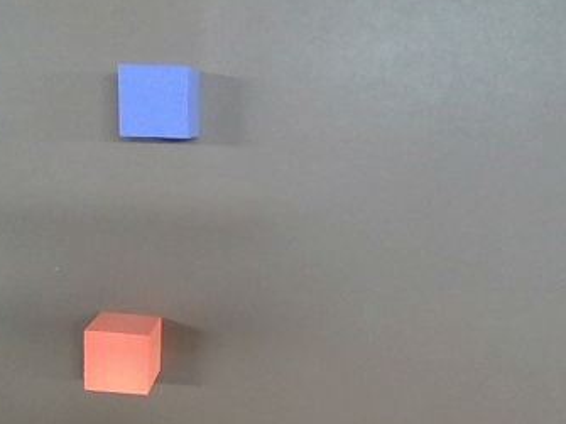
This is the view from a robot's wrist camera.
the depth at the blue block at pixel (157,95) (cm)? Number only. 55.5
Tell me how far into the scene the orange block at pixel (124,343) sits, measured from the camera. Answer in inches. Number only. 24.2
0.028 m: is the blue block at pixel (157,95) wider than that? yes
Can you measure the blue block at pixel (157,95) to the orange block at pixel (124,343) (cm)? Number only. 22.9
